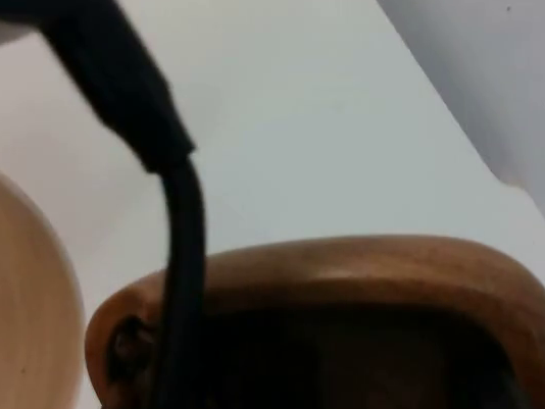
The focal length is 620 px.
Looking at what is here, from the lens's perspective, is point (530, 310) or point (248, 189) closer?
point (530, 310)

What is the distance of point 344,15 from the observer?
49.9 centimetres

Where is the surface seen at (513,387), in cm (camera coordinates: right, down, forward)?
(3.9, 3.0, 9.9)

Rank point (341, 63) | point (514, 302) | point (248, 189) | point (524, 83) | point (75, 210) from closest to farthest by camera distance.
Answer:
1. point (514, 302)
2. point (75, 210)
3. point (248, 189)
4. point (341, 63)
5. point (524, 83)

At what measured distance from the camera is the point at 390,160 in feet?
1.650

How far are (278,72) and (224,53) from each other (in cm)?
4.5

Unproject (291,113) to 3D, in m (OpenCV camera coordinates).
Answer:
(0.014, -0.065, 0.447)

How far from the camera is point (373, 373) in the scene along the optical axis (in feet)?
0.415

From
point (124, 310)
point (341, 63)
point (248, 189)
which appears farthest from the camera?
point (341, 63)

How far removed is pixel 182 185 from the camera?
92mm

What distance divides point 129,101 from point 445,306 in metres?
0.061

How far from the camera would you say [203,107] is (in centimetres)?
40.2

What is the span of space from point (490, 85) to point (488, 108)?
27 mm

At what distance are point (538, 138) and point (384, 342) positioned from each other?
1.696ft

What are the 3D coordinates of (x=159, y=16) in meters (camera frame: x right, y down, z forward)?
(-0.070, -0.116, 0.394)

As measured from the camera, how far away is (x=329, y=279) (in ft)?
0.353

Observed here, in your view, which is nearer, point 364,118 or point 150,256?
point 150,256

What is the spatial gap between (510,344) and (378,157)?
0.400 meters

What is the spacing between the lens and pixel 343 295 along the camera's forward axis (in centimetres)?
10.7

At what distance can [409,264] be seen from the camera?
0.106 meters

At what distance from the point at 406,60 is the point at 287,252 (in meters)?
0.456

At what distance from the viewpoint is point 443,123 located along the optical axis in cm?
55.5

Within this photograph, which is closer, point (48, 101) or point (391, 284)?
point (391, 284)
